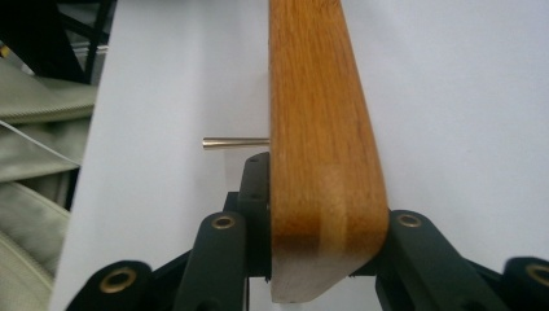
Query: How far is the surface at (x=159, y=175) from where the picture was taken? No need to be exact.
Result: I'd say 0.19 m.
Query: How far is the board at (x=320, y=130) from where the picture was taken? No need to be exact.
Result: I'd say 0.07 m.
Query: How far is the pin at (x=233, y=141) from where the picture was taken? No need to be exact.
Result: I'd say 0.20 m.
Query: How far is the surface at (x=260, y=293) from where the picture was taken? No need to be exact.
Result: I'd say 0.15 m.
Query: How far is the surface at (x=168, y=79) from where the picture was taken? No need to be exact.
Result: I'd say 0.23 m.
